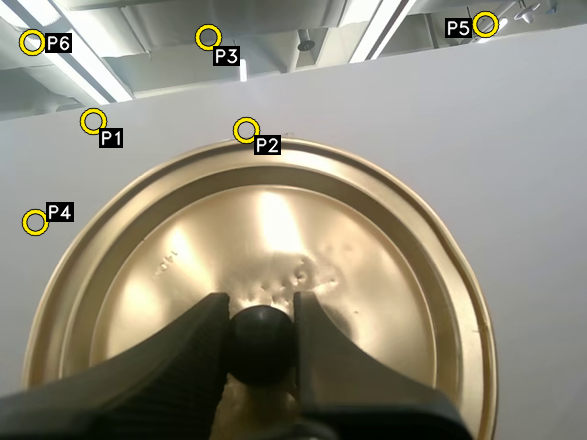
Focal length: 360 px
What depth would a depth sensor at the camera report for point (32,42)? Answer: 1.95 metres
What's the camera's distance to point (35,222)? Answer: 0.31 metres
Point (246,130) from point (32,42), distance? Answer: 2.32 metres
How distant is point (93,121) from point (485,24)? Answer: 3.65 metres
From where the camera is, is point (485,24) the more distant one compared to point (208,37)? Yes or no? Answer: yes
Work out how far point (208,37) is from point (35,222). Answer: 2.71 metres
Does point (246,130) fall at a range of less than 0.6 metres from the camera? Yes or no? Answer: yes
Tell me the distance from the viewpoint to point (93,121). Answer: 0.34 metres
